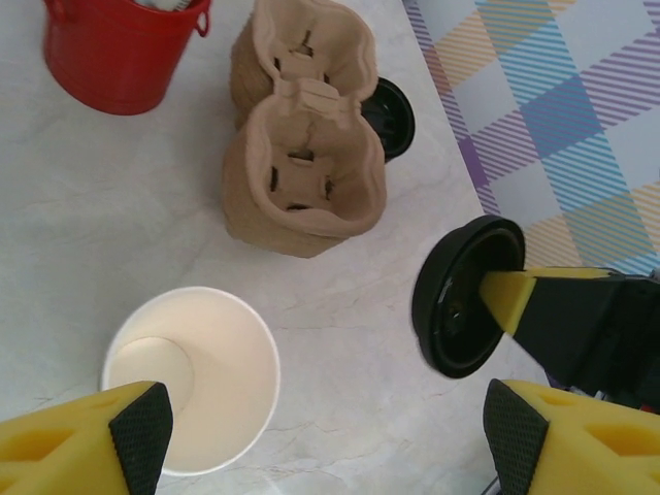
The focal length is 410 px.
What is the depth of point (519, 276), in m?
0.215
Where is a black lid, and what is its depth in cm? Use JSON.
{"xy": [459, 334], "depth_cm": 23.1}
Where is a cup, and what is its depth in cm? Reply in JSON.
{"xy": [196, 339], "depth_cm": 27.9}
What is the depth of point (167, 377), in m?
0.288
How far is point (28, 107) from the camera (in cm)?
28.5
